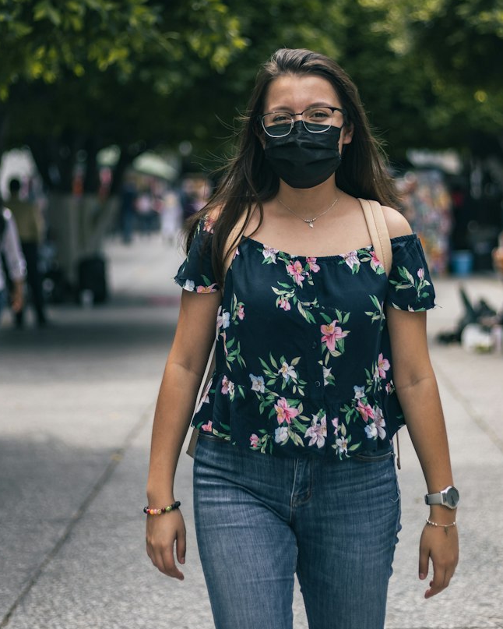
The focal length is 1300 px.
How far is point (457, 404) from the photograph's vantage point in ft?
32.5

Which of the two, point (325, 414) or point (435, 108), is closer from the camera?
point (325, 414)

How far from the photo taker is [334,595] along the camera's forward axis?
8.78ft

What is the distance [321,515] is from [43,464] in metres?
5.39

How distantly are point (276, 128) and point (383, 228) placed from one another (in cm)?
31

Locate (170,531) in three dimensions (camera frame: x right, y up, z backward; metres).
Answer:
(-0.17, -0.45, -2.73)

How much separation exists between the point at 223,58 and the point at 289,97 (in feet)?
17.3

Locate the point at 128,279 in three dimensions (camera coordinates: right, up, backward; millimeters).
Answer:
(-2529, 720, -26756)

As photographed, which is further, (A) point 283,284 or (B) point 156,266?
(B) point 156,266

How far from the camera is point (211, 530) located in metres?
2.63

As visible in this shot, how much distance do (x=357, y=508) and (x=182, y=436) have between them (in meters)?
0.41

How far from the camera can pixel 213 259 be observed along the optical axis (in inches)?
107

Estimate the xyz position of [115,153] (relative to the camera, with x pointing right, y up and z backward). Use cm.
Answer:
(-442, 522, -4237)

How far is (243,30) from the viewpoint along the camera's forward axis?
44.1 feet

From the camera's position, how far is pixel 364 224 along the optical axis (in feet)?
9.02

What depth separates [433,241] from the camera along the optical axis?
2452 centimetres

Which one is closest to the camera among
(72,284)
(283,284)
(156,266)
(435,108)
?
(283,284)

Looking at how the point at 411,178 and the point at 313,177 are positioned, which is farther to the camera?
the point at 411,178

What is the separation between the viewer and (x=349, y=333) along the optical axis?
8.55 ft

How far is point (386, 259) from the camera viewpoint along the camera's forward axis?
8.88ft

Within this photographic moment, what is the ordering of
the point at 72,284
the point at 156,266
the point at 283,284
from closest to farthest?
the point at 283,284
the point at 72,284
the point at 156,266

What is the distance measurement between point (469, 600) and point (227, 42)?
4202 millimetres

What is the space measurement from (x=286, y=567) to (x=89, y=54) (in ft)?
15.7
